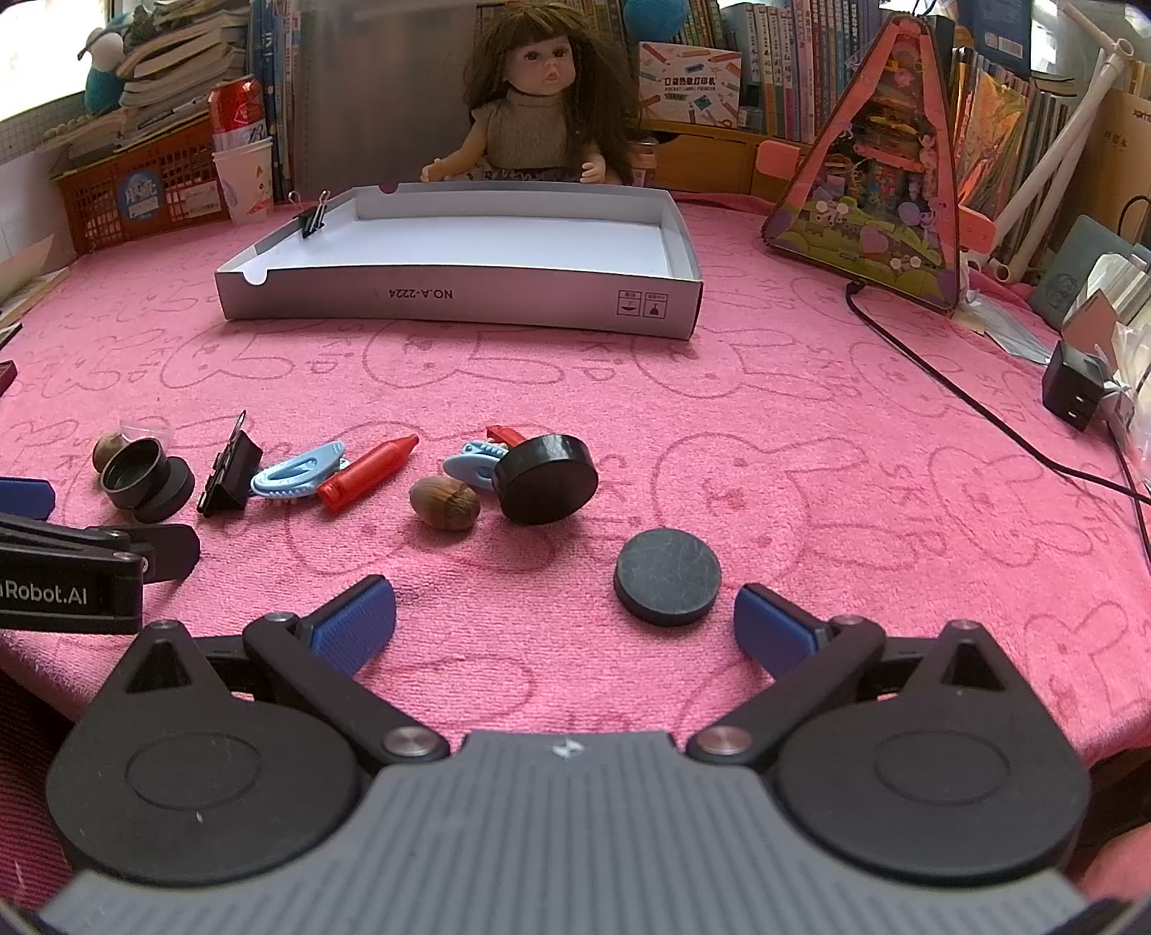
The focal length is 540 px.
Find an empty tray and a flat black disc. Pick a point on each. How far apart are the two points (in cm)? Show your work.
Empty tray: at (461, 303), depth ≈ 28.3 cm
Flat black disc: at (667, 576), depth ≈ 16.1 cm
Offset across the image ≈ 15.1 cm
Depth offset = 28.3 − 16.1 = 12.2 cm
Total distance = √(offset across the image² + depth offset²) = √(15.1² + 12.2²) = 19.4 cm
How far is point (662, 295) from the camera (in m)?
0.272
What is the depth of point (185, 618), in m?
0.142
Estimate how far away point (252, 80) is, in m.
0.408
